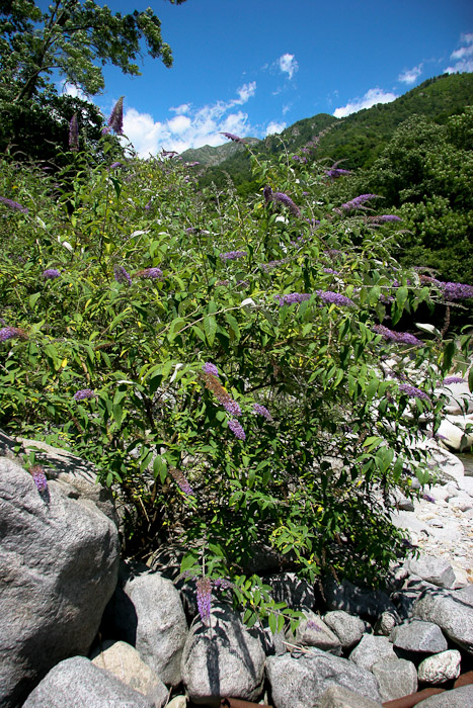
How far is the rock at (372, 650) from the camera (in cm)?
324.4
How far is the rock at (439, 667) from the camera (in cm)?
304.7
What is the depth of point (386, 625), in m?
3.529
